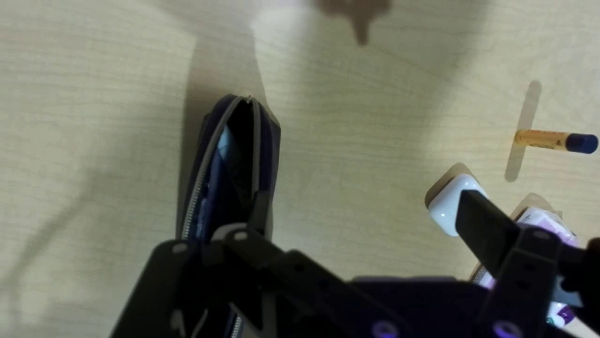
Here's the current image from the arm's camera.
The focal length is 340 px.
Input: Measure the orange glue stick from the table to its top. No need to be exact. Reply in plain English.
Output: It stands 66 mm high.
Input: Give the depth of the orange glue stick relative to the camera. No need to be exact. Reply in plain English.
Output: 271 mm or so.
